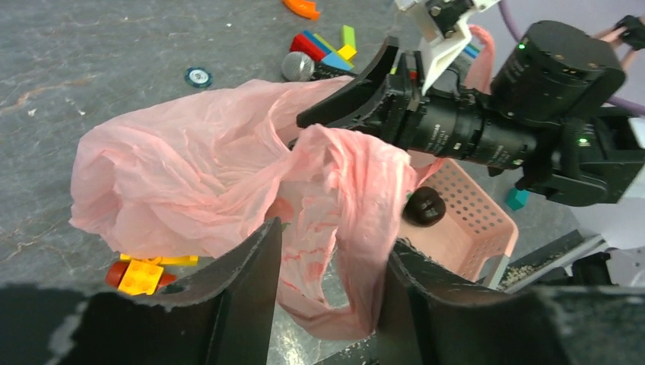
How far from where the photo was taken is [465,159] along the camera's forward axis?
289mm

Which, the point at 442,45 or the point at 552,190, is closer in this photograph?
the point at 442,45

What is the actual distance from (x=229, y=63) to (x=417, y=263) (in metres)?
0.530

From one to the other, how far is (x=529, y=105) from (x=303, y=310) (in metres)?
0.214

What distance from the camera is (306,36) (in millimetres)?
595

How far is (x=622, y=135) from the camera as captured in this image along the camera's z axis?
26.3cm

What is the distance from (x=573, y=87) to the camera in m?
0.218

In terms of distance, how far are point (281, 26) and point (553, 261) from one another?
698mm

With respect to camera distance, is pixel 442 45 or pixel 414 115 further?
pixel 414 115

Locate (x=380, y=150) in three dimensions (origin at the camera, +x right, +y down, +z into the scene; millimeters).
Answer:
(19, -12, 121)

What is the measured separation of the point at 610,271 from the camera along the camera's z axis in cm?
45.1

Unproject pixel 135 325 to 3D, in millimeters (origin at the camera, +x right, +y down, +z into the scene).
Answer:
(-25, 18, 42)

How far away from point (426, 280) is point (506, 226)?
0.500 metres

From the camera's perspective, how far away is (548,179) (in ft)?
0.867

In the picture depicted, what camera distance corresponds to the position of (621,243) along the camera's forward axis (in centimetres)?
71.4

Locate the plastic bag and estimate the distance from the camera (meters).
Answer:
(191, 175), 0.232 meters

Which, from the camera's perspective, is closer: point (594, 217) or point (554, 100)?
point (554, 100)

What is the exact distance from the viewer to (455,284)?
0.075 metres
